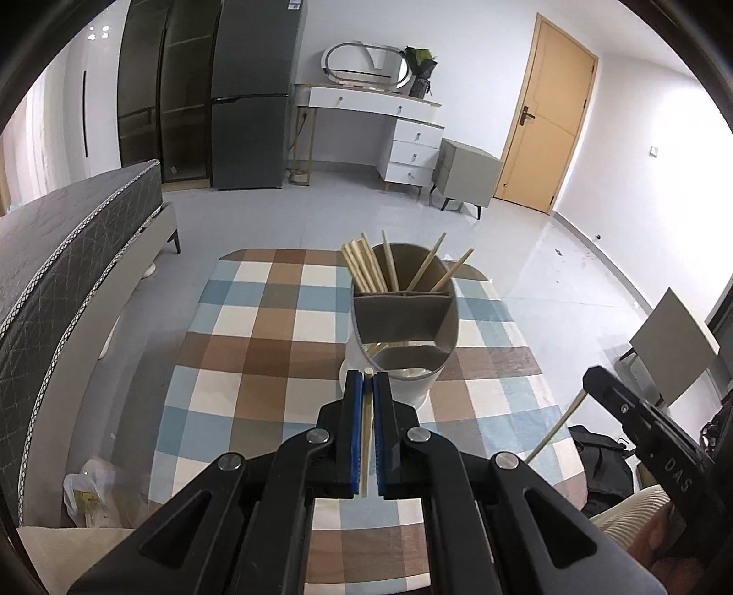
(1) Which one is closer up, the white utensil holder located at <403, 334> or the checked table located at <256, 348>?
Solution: the white utensil holder
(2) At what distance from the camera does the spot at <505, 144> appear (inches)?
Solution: about 80.3 inches
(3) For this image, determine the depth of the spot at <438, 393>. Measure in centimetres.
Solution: about 36.7 centimetres
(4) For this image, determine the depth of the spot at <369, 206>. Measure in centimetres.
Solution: about 165.1 centimetres
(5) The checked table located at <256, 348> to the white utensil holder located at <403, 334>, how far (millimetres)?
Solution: about 207 millimetres
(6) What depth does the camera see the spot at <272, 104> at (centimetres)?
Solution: about 124.5 centimetres
